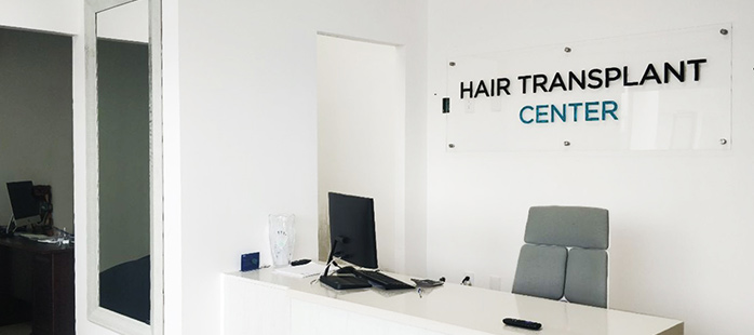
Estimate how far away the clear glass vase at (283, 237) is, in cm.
414.5
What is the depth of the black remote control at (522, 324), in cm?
275.9
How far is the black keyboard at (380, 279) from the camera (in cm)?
354.7
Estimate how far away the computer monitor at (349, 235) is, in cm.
351.8
